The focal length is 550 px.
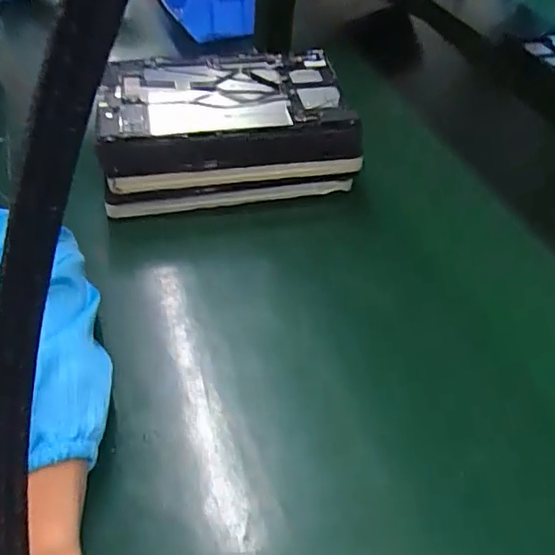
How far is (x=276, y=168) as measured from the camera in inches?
20.77

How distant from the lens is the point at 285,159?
525 mm

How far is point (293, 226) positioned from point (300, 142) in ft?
0.318

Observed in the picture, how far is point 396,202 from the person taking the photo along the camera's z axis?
58.2 cm

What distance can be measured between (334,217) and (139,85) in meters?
0.237

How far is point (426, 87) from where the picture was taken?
0.913 m

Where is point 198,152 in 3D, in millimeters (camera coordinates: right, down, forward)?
(-72, -115, 503)

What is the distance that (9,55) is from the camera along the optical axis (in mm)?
854

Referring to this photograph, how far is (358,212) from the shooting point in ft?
1.917

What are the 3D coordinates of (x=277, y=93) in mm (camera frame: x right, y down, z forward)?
(0, -184, 548)

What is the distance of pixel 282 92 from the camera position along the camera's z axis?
0.549 m

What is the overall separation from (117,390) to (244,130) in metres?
0.255

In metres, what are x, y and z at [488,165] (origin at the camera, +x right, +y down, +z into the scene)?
(0.399, -0.212, 1.038)

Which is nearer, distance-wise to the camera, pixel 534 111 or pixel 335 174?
pixel 335 174

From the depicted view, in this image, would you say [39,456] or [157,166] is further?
[157,166]

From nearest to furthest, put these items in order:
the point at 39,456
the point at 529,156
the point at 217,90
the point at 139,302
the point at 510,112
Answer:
the point at 39,456 → the point at 139,302 → the point at 217,90 → the point at 510,112 → the point at 529,156

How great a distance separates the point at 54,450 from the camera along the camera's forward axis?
11.98 inches

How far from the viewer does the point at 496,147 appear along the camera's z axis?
0.992 meters

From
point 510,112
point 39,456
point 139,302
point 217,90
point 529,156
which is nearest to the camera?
point 39,456

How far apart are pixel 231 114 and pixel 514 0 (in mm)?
1051

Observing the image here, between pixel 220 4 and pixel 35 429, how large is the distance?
677mm

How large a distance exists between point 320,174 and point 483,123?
0.521 m

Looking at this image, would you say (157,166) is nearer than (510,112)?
Yes
